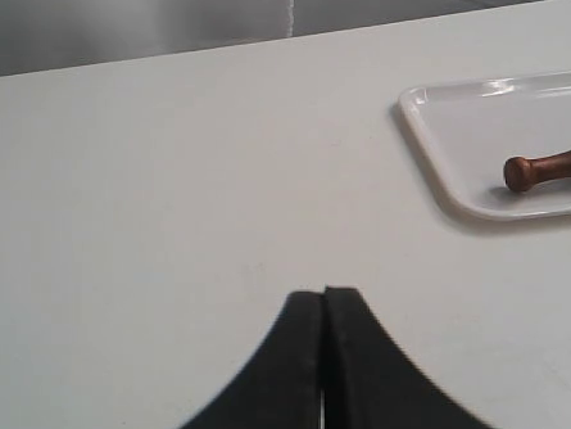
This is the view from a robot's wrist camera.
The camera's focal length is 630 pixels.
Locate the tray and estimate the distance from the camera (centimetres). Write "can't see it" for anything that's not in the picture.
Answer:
(460, 130), 46.7 cm
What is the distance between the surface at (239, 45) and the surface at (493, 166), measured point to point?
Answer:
around 32.0 cm
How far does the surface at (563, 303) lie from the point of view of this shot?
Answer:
around 34.1 cm
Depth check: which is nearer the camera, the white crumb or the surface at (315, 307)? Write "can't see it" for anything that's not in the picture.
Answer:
can't see it
